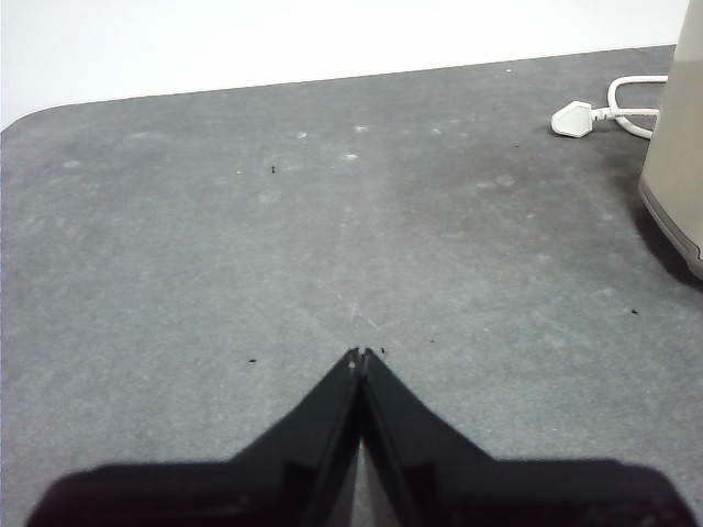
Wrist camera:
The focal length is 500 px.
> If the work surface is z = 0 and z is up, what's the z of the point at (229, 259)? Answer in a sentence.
It's 0.0 cm up.
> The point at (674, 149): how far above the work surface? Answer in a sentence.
It's 6.3 cm up.
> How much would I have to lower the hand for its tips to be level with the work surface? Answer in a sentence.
I'd estimate 10.1 cm.
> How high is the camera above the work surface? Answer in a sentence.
The camera is at 20.1 cm.
